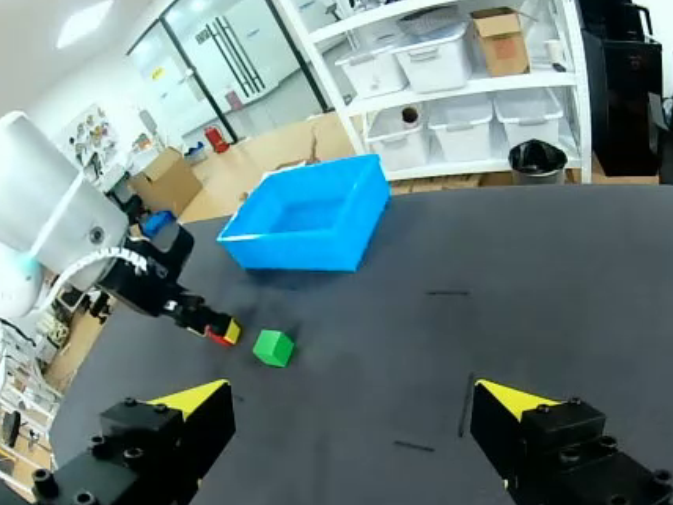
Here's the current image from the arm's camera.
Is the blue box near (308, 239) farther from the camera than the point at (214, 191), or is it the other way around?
the point at (214, 191)
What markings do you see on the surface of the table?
Short, thin black lines
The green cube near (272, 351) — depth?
about 34.4 cm
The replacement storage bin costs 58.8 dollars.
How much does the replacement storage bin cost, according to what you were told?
58.8 dollars
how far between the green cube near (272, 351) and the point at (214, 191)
about 312.5 cm
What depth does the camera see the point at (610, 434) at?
about 15.6 cm
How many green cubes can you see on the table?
One
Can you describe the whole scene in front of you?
I see a dark gray table with an open blue bin and a green cube on it, and a white robot arm with a black gripper reaching in from the left. My own black and yellow gripper jaws are at the bottom of the view. Behind the table are white shelves with plastic storage bins, a lined trash bin, cardboard boxes and glass panels.
